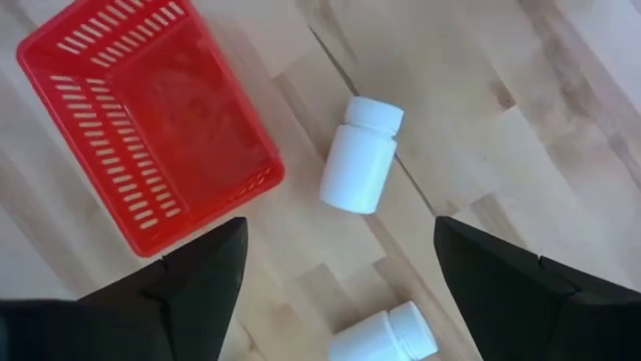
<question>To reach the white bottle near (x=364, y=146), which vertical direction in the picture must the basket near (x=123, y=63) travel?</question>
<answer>Down</answer>
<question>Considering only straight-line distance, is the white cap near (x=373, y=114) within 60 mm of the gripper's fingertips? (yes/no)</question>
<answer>No</answer>
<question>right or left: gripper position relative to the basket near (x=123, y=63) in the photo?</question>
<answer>Right</answer>
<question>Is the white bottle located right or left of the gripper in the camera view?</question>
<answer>Right</answer>
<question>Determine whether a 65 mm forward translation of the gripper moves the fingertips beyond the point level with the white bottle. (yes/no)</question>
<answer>No</answer>
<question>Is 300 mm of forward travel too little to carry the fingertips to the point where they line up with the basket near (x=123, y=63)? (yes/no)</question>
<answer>No</answer>
